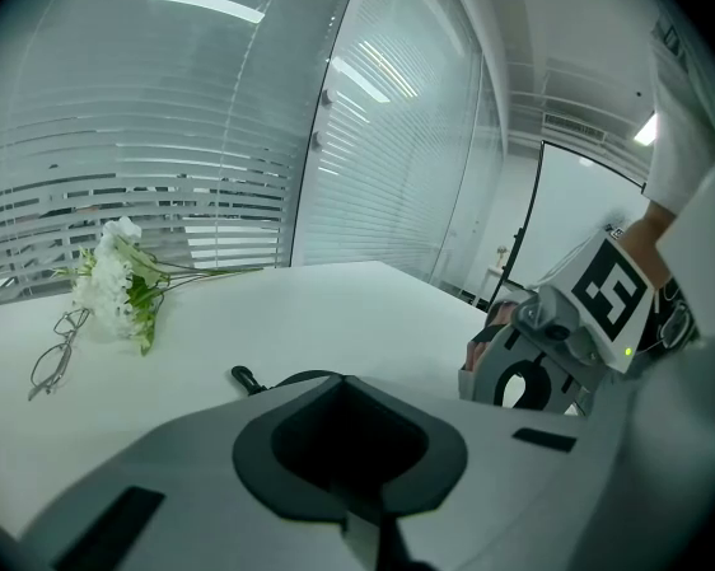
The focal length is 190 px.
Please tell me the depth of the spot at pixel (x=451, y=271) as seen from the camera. 1677 millimetres
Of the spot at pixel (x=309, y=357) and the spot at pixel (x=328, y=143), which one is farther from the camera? the spot at pixel (x=328, y=143)
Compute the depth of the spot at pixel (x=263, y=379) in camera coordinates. 161 millimetres
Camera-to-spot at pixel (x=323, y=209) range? 448 millimetres
